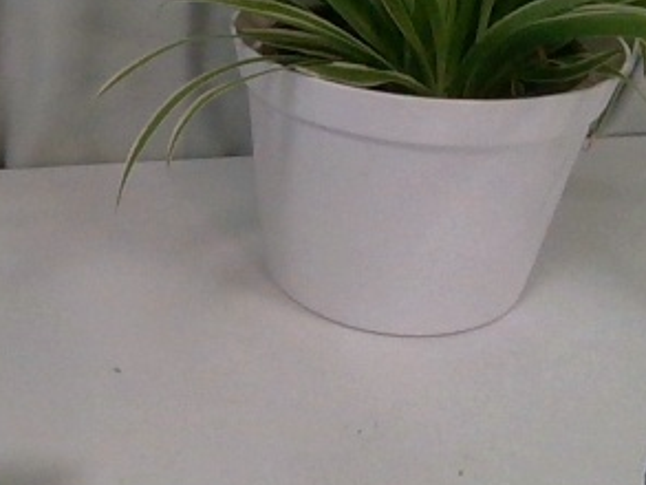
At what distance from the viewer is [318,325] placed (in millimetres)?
439

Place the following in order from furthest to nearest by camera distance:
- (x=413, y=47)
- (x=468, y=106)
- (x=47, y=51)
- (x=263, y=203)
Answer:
(x=47, y=51) → (x=263, y=203) → (x=413, y=47) → (x=468, y=106)

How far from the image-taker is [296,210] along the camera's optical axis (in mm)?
420

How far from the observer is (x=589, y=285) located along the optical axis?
0.494 m

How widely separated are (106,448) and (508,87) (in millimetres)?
238

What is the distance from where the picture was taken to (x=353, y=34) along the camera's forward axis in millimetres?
416

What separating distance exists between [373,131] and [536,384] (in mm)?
142

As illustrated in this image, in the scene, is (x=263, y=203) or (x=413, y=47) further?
(x=263, y=203)

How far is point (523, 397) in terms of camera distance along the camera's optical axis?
40.7cm

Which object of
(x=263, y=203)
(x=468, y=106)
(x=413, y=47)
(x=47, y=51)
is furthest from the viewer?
(x=47, y=51)

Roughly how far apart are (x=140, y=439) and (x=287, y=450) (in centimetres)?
6.1

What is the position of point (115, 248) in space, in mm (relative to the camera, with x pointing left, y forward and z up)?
(116, 482, -3)

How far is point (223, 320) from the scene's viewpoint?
0.435 m

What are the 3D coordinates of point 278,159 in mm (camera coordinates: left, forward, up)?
(21, 413, 39)

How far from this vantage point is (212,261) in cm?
47.9

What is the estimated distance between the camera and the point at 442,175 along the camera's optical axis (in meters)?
0.380

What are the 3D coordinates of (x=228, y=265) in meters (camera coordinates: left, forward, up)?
(0.052, 0.477, -0.013)

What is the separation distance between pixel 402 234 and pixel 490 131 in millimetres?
63

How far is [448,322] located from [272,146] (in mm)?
120

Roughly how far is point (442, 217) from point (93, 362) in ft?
0.557

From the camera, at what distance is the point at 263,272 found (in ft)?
1.561

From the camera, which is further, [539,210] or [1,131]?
[1,131]
